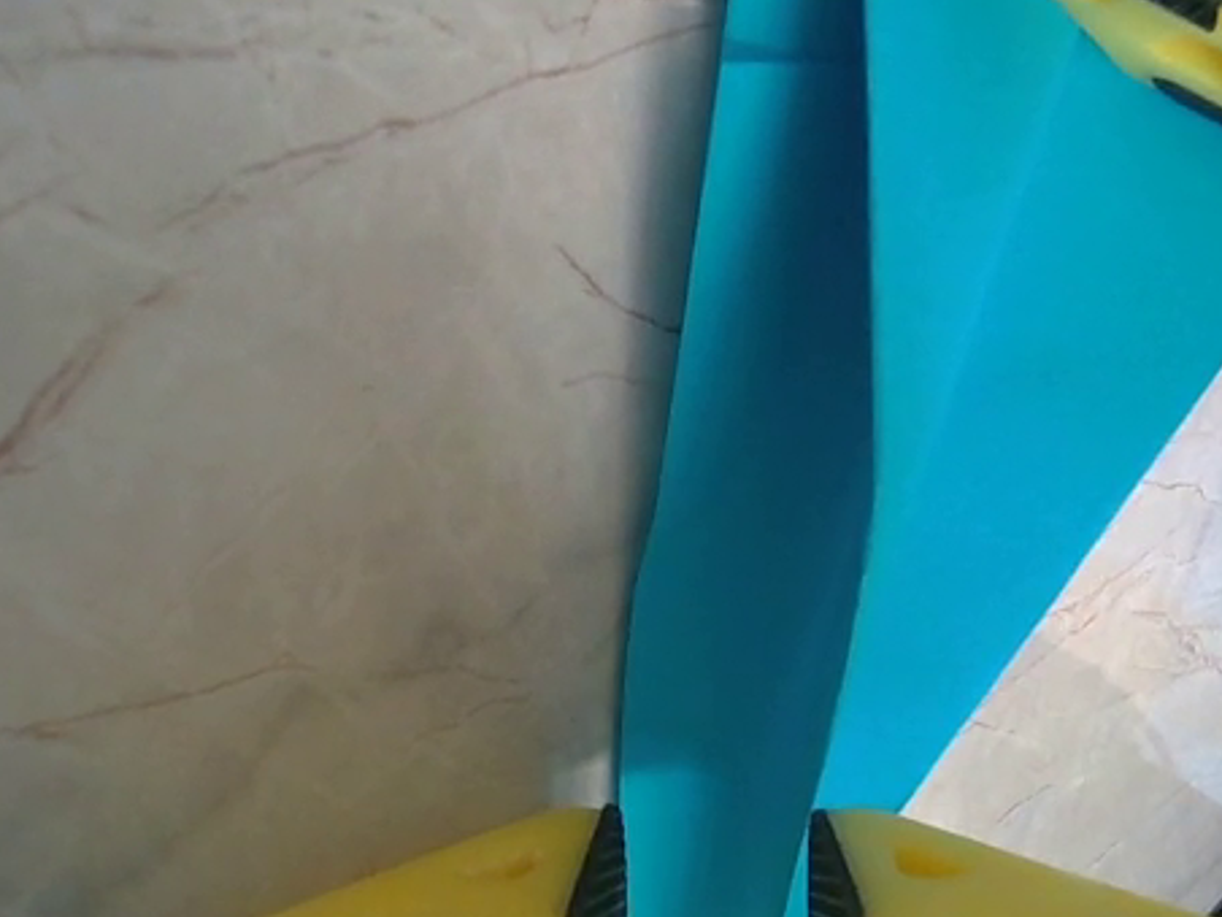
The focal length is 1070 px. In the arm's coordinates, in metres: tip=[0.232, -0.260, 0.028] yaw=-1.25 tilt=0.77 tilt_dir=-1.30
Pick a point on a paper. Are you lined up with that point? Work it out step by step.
Paper: pixel (750, 566)
Spot straight below the gripper: (652, 811)
Gap right in the picture ~ 0.011 m
Gap up in the picture ~ 0.023 m
Picture right, in the arm's axes = (cos(yaw), sin(yaw)) = (cos(-1.25), sin(-1.25)) = (0.315, -0.949)
Picture up, in the arm's axes = (-sin(yaw), cos(yaw)) = (0.949, 0.315)
Move = gap right * picture right + gap up * picture up = 0.011 * (0.315, -0.949) + 0.023 * (0.949, 0.315) = (0.025, -0.003) m
Goal = tip + move = (0.232, -0.260) + (0.025, -0.003) = (0.257, -0.263) m
Length of the move = sqrt(0.025**2 + (-0.003)**2) = 0.025 m
Lined up (within 0.02 m)? 0.025 >= 0.02, so no
